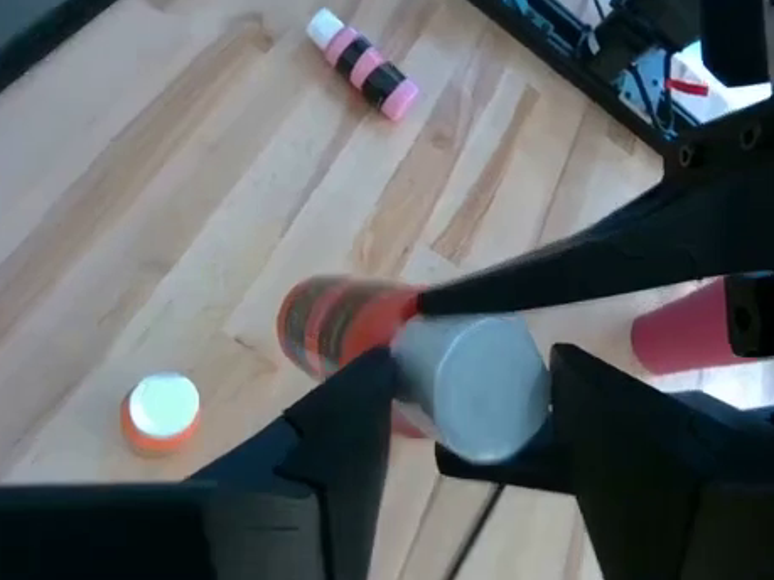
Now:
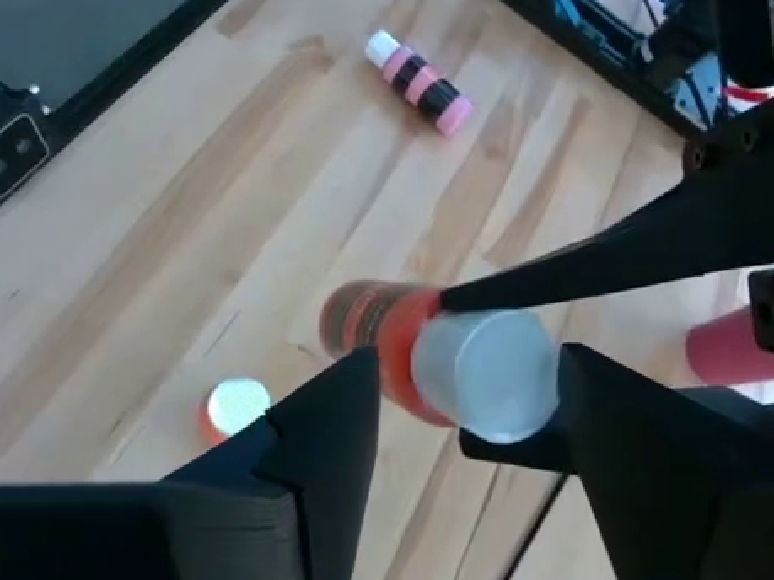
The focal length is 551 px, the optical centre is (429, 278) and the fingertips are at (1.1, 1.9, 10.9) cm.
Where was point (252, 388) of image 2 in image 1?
[179, 384]
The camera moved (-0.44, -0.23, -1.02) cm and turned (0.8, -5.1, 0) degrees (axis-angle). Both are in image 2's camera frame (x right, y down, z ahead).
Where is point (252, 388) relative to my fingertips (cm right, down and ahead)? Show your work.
Same point in image 1: (179, 384)
Lens distortion: small
Without the rotation = (179, 384) rotated by (-0.8, 5.1, 0) degrees = (235, 388)
Parallax in x = 235 - 252 = -17 px
Pixels from centre = 235 - 429 = -194 px
Depth = (focal length * move right - pixels from centre * move ahead) / parallax = (551 * (-0.44) - (-194) * (-1.02)) / (-17) = (-242.44 - 197.88) / (-17) = -440.32 / (-17) = 25.9 cm
Right of the camera = (x - centre x) * depth / focal length = (252 - 429) * 25.9 / 551 = -8.3 cm
Down from the camera = (y - centre y) * depth / focal length = (388 - 278) * 25.9 / 551 = 5.2 cm
From the fingertips = (right, down, depth) - fingertips = (-8.3, 5.2, 25.9) - (1.1, 1.9, 10.9) = (-9.4, 3.3, 15.0) cm
Would the fingertips close on that exact spot? no
